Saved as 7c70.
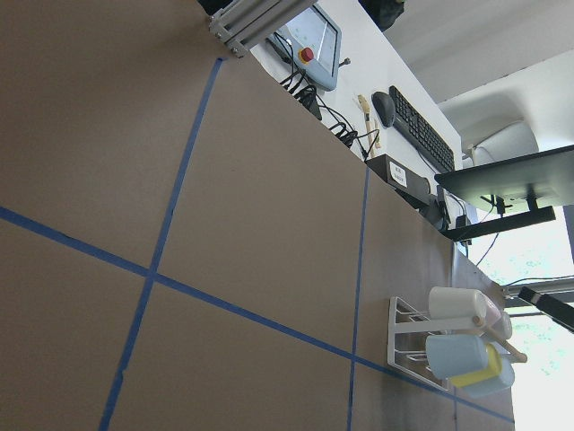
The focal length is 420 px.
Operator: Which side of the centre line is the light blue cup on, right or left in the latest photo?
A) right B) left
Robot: A)
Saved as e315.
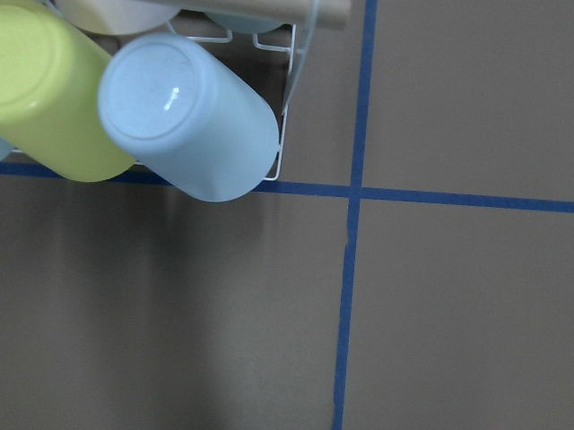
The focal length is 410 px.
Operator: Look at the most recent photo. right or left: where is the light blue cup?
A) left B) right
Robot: A)
